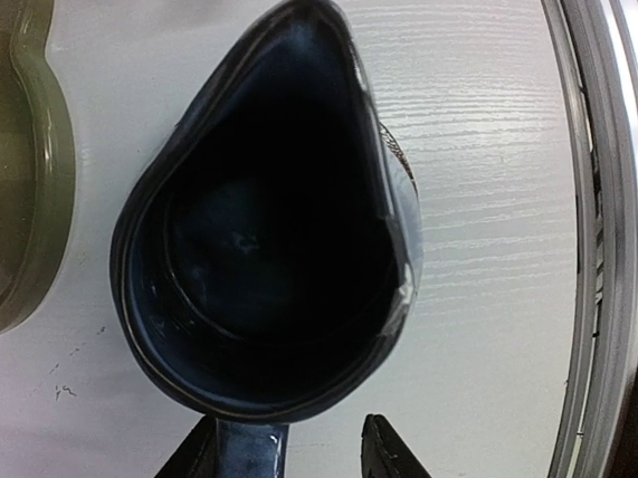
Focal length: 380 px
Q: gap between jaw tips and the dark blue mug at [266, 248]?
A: Around 64 mm, I'd say.
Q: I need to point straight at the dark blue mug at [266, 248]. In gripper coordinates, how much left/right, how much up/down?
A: You'd move 10 mm to the left and 27 mm up.
